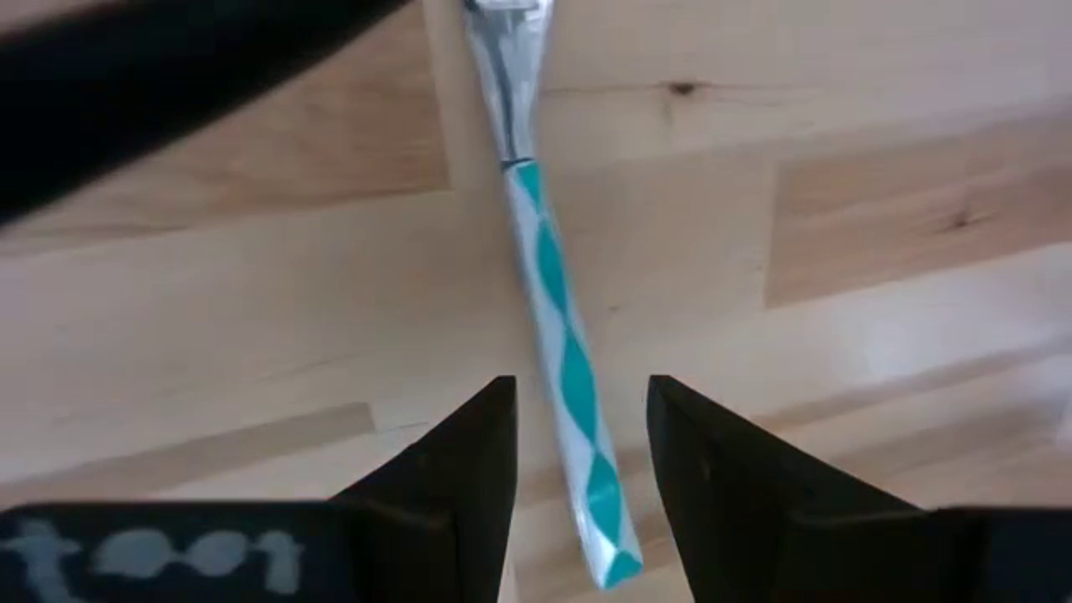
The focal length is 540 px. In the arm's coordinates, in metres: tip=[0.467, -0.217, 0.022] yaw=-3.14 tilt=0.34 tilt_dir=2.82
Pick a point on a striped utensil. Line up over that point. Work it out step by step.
Striped utensil: pixel (558, 340)
Going straight down, the gripper lands at: (565, 365)
Error right in the image ~ -0.001 m
Error up in the image ~ 0.006 m
Image right, in the arm's axes = (cos(yaw), sin(yaw)) = (cos(-3.14), sin(-3.14)) = (-1.000, -0.002)
Image up, in the arm's axes = (-sin(yaw), cos(yaw)) = (0.002, -1.000)
Move = error right * image right + error up * image up = -0.001 * (-1.000, -0.002) + 0.006 * (0.002, -1.000) = (0.001, -0.006) m
Target = tip + move = (0.467, -0.217) + (0.001, -0.006) = (0.468, -0.223) m
Length of the move = sqrt(0.001**2 + (-0.006)**2) = 0.006 m
Already lined up (within 0.02 m)? 0.006 < 0.02, so yes
